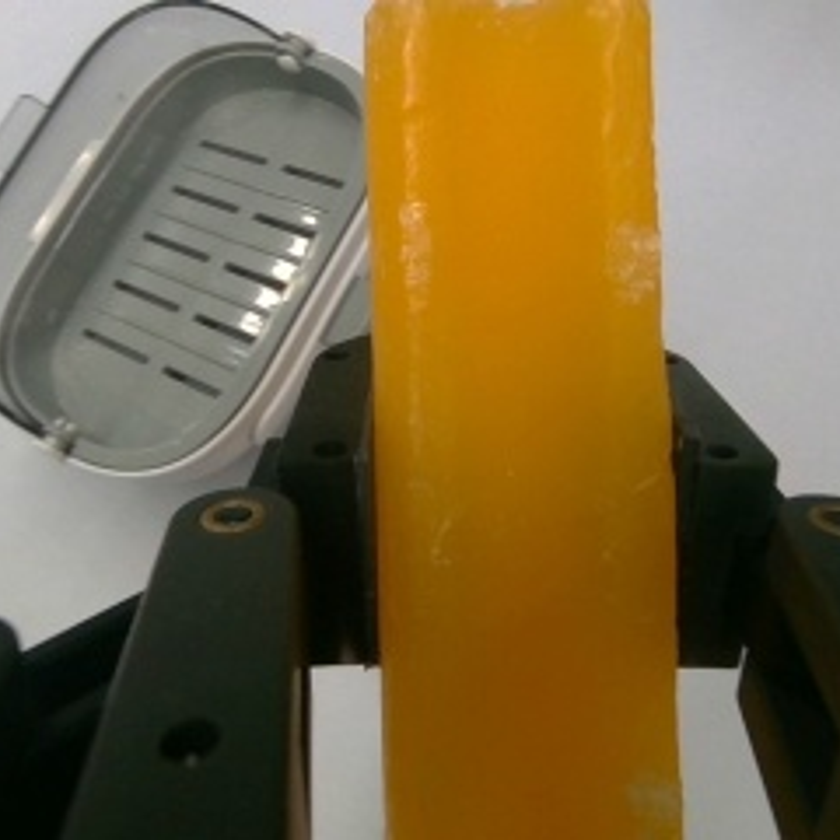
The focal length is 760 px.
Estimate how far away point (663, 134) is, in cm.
25.1
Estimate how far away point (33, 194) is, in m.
0.194
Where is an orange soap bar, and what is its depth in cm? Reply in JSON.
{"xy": [519, 376], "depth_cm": 8.2}
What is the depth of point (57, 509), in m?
0.232
